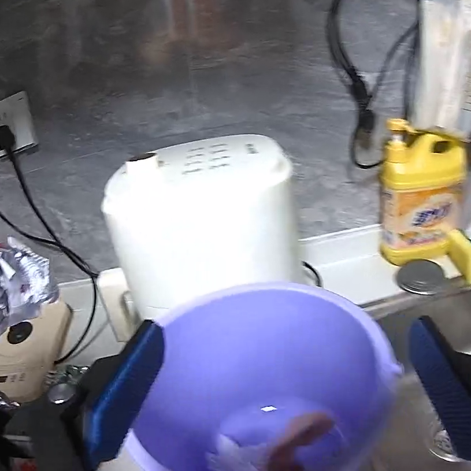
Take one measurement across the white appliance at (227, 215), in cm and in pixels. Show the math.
Actual size ≈ 18.8 cm
Edge pixels: (112, 245), (294, 198)
Size in the image = √((294 - 112)² + (245 - 198)²) = 188 px
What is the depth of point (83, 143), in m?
0.467
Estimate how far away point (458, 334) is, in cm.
54.2
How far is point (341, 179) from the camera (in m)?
0.583
